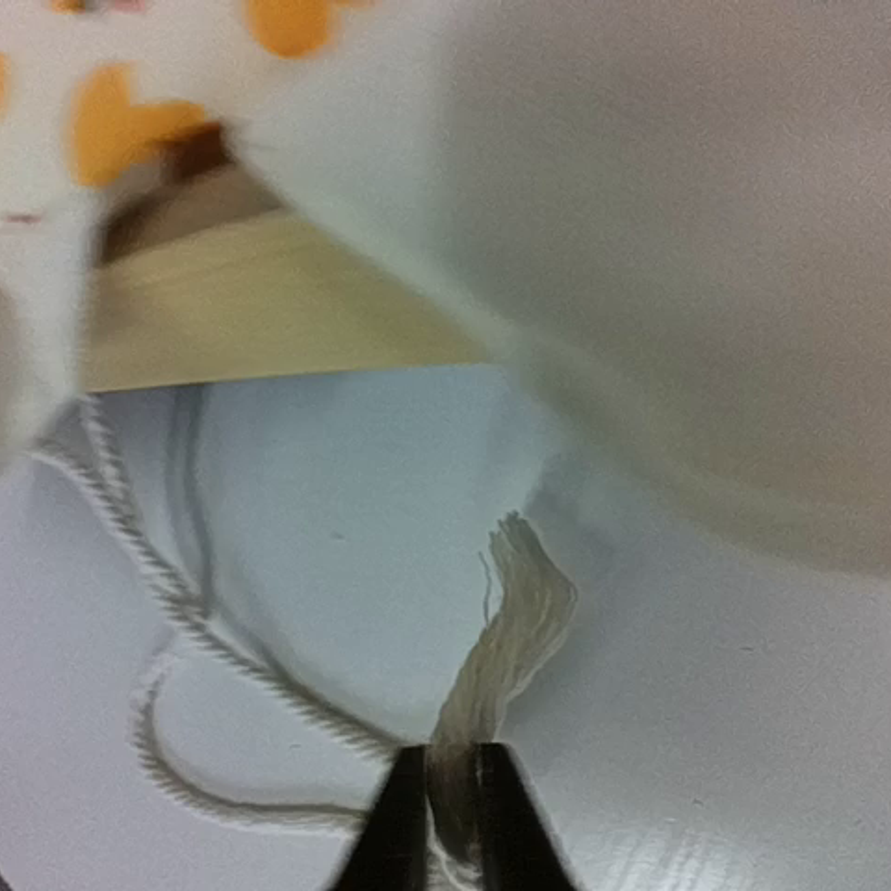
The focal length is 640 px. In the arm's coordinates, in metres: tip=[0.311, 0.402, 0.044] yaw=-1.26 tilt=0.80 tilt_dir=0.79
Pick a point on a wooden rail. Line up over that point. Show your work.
Wooden rail: pixel (268, 316)
Where the gripper would land: (548, 716)
Error right in the image ≈ -0.011 m
Error up in the image ≈ 0.066 m
Image right, in the arm's axes = (cos(yaw), sin(yaw)) = (cos(-1.26), sin(-1.26)) = (0.306, -0.952)
Image up, in the arm's axes = (-sin(yaw), cos(yaw)) = (0.952, 0.306)
Move = error right × image right + error up × image up = -0.011 × (0.306, -0.952) + 0.066 × (0.952, 0.306) = (0.059, 0.031) m
New position = tip + move = (0.311, 0.402) + (0.059, 0.031) = (0.370, 0.433) m
Distance to move = √(0.059² + 0.031²) = 0.067 m
Lined up before the move (within 0.02 m)? 0.067 ≥ 0.02, so no
